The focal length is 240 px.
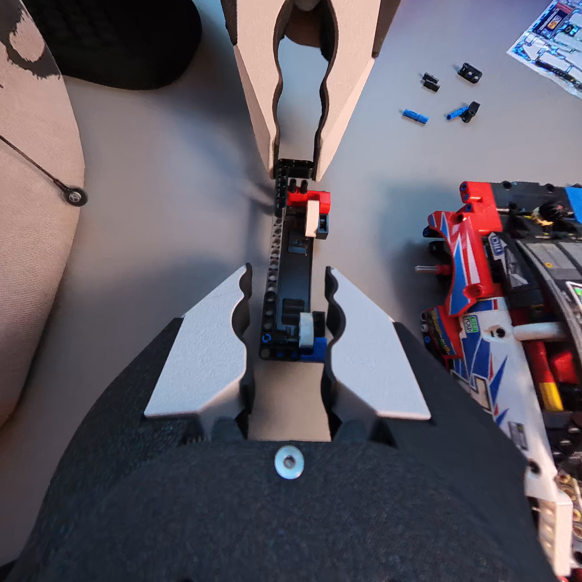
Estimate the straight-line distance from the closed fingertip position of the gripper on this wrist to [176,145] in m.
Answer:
0.15

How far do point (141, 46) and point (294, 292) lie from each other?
0.24 metres

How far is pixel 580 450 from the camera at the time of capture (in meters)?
0.11

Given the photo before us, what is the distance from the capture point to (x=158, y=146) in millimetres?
201

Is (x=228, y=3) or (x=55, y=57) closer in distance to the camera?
(x=228, y=3)

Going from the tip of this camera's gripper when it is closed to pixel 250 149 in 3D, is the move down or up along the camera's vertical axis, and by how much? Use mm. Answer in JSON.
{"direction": "up", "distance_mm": 107}

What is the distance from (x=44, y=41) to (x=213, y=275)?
21.0 centimetres

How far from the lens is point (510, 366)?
5.12 inches

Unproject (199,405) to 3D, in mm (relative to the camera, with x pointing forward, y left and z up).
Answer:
(64, 24, -30)

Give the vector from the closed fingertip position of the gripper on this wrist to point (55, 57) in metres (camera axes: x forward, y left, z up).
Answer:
(0.047, 0.193, 0.177)

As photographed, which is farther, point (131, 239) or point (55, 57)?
point (55, 57)

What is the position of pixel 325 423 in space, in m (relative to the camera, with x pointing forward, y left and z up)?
(0.155, -0.022, -0.085)

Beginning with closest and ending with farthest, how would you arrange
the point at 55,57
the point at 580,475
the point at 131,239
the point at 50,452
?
the point at 580,475 < the point at 50,452 < the point at 131,239 < the point at 55,57

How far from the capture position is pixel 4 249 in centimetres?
13.1

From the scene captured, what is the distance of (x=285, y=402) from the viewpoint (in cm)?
15.7

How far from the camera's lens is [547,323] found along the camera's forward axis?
0.12m

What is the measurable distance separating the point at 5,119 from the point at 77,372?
0.15 meters

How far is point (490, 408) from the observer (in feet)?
0.44

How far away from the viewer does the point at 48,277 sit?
0.15 metres

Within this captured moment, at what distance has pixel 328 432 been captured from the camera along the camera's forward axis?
0.15 meters

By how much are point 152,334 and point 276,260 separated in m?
0.10

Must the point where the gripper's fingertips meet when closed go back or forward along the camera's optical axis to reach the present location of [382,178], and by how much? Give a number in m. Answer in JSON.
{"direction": "forward", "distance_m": 0.061}

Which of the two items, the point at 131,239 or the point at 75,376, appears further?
the point at 131,239

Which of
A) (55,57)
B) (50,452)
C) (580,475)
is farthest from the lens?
(55,57)

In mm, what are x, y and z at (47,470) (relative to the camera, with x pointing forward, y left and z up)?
(135, 135, -99)

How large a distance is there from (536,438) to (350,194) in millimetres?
190

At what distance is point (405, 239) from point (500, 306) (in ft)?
0.27
